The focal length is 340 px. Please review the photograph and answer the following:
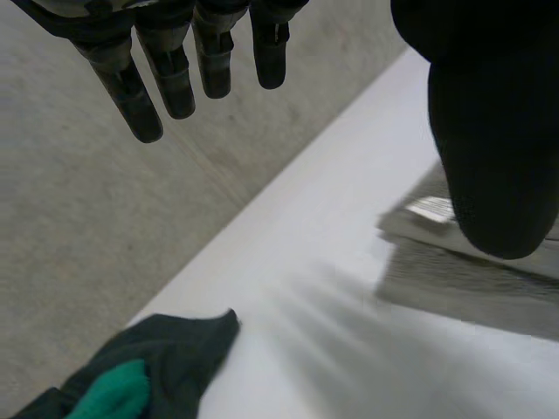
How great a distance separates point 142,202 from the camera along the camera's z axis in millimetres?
629

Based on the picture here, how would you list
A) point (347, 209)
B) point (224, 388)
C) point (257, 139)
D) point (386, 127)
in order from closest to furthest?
point (224, 388)
point (347, 209)
point (386, 127)
point (257, 139)

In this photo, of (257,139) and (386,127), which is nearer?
(386,127)

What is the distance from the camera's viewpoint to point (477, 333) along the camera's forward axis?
0.211 meters

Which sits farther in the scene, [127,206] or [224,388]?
[127,206]

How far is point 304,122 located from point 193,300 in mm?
439

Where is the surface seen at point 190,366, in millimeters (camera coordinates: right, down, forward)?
(-84, 144, 318)

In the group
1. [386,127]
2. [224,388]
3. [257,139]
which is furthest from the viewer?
[257,139]

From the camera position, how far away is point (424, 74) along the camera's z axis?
0.598 m

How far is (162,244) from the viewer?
2.140 ft

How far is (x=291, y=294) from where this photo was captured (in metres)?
0.360

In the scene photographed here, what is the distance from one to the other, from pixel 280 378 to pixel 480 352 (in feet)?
0.503

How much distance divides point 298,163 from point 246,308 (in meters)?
0.376

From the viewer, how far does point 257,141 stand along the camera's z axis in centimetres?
70.6

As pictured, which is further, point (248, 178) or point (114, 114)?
point (248, 178)

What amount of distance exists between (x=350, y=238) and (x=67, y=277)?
50.7 cm

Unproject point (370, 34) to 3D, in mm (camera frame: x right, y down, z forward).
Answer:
(209, -412, 788)

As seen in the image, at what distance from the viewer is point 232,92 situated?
673mm

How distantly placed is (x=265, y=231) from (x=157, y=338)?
0.703ft

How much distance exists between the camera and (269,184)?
71.8cm

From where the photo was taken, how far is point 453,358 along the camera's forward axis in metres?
0.208

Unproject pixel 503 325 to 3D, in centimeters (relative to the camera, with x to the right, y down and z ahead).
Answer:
(13.5, 6.8, 20.5)

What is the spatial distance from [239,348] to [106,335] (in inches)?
16.03
